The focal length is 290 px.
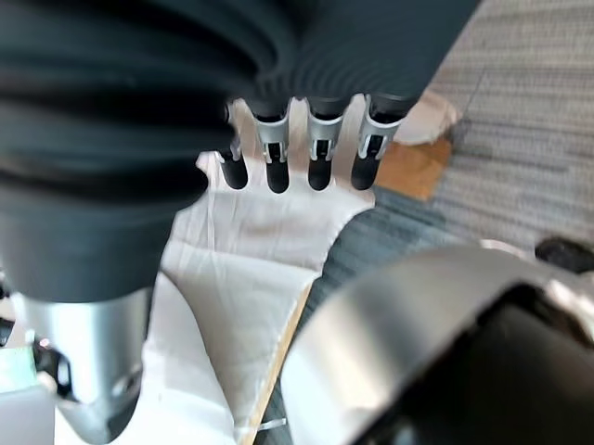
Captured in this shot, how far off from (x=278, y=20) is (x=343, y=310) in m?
0.09

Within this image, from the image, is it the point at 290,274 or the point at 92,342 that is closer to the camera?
the point at 92,342

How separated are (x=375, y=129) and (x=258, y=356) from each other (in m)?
0.63

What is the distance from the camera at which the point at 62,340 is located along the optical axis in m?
0.06

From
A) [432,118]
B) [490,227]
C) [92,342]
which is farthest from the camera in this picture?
[490,227]

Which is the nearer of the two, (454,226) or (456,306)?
(456,306)

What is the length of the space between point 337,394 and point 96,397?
0.07 m

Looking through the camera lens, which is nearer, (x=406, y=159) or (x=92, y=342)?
(x=92, y=342)

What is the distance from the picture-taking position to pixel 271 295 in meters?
0.61

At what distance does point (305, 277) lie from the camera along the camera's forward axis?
615 mm

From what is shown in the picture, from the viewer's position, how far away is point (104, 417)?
6.9 centimetres

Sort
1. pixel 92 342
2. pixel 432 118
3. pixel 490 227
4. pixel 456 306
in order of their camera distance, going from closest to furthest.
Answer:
pixel 92 342
pixel 456 306
pixel 432 118
pixel 490 227

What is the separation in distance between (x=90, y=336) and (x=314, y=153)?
0.14 meters

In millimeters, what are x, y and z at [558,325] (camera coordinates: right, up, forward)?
(93, -30, 99)

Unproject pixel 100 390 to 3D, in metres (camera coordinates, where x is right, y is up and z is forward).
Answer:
(-0.041, -0.035, 0.066)

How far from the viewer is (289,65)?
64 millimetres

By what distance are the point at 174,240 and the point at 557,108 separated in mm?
730

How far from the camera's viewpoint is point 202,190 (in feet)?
0.21

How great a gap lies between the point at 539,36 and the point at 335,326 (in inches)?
30.16

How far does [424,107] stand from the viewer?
508 mm

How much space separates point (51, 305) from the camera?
5.8cm

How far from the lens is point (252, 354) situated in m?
0.65

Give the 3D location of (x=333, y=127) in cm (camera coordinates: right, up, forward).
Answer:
(2.5, 5.4, 14.5)
